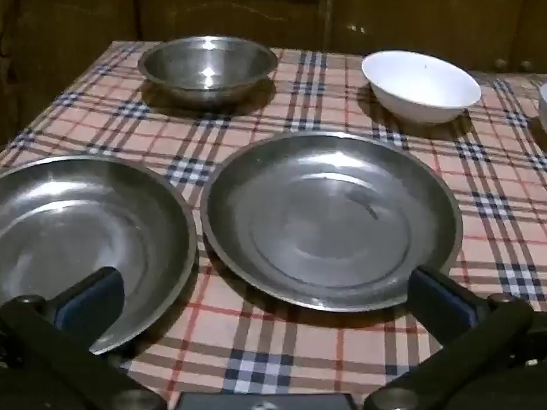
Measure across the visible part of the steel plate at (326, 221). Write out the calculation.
Actual size ≈ 20.8 cm
Edge pixels: (202, 199), (460, 242)
Apparent size = √((460 - 202)² + (242 - 199)²) = 262 px
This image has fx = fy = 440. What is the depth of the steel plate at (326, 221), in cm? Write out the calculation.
Distance from the camera = focal length × actual size / apparent size = 440 × 20.8 / 262 = 34.9 cm
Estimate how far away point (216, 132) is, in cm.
48.0
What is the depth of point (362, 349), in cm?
27.2
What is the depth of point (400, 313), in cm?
29.6
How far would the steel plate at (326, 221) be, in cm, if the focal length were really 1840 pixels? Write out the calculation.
Distance from the camera = focal length × actual size / apparent size = 1840 × 20.8 / 262 = 146.1 cm
